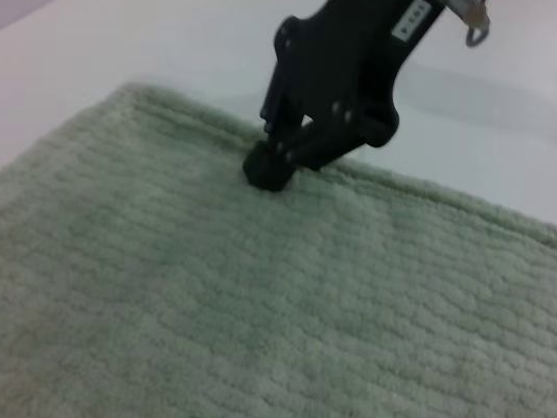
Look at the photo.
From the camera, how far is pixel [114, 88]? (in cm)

39 cm

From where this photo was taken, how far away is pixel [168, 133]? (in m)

0.34 m

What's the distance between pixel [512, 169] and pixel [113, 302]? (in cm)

24 cm

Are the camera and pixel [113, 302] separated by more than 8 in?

yes

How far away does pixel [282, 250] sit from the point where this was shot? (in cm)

29 cm

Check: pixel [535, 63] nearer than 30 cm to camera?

no

